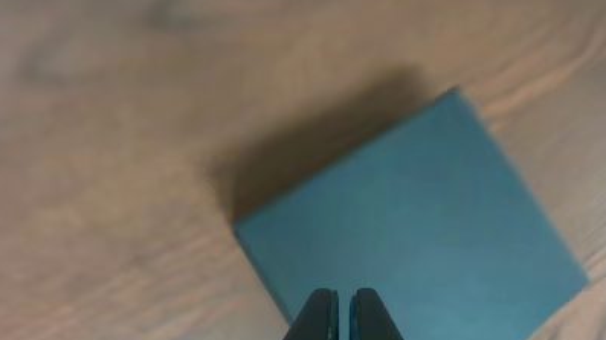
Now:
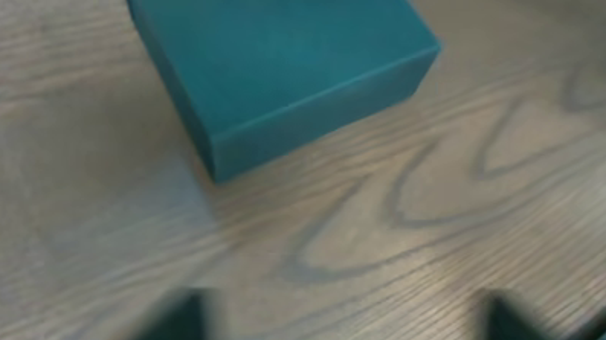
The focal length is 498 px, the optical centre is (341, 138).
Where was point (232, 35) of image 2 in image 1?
hidden
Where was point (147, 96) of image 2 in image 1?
[266, 332]
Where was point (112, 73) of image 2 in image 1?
[224, 309]
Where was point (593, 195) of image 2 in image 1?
out of view
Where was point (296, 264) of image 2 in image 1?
out of view
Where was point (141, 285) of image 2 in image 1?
out of view
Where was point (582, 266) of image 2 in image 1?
out of view
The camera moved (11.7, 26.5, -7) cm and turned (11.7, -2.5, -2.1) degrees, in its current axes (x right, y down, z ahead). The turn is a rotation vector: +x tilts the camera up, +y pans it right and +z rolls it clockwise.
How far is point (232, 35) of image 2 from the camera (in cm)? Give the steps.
In image 1: hidden, so can't triangulate
Estimated depth ≈ 36.8 cm
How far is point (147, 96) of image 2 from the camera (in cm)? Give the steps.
In image 1: (266, 332)
Lens distortion: small
With the camera's turn undone = (266, 332) rotated by (-11.7, 2.5, 2.1) degrees = (271, 456)
Parallax in y = 456 - 96 = 360 px
Pixels from centre = 456 - 138 = 318 px
Depth = (focal length × move down - pixels from centre × move ahead) / parallax = (498 × 26.5 - 318 × (-7)) / 360 = (13197 - (-2226)) / 360 = 15423 / 360 = 42.8 cm
